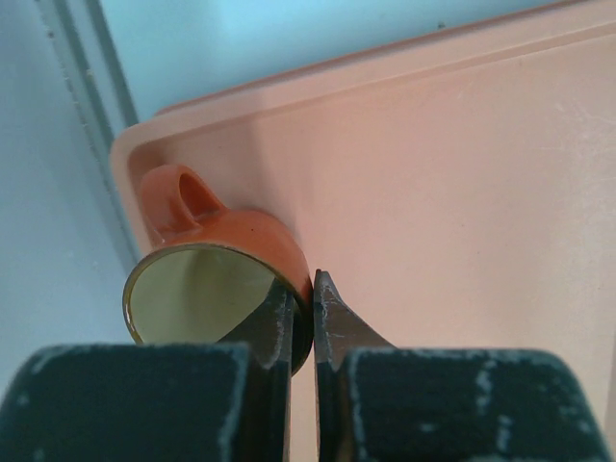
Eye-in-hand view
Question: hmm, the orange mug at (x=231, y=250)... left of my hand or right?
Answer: left

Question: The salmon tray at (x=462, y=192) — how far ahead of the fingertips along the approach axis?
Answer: 3.1 cm

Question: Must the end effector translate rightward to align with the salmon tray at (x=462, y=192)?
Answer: yes

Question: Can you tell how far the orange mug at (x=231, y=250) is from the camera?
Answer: 11.2 cm

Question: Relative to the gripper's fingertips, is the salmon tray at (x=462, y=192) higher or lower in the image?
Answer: higher

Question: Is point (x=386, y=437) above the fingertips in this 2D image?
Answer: no

